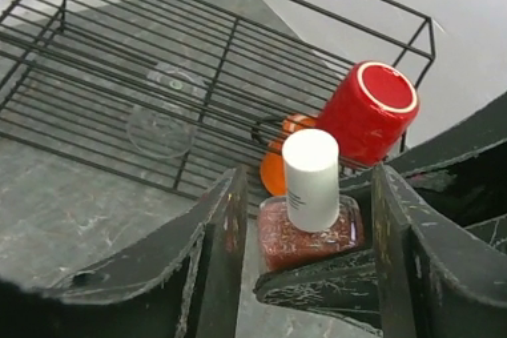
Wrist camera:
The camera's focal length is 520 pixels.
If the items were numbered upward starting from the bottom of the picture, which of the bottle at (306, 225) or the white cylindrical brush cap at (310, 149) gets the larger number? the white cylindrical brush cap
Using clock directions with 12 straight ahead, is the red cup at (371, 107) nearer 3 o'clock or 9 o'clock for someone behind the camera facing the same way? 3 o'clock
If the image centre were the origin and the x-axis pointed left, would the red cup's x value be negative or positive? negative
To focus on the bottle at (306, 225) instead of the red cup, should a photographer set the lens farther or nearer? nearer
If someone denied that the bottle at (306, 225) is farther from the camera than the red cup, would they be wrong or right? right
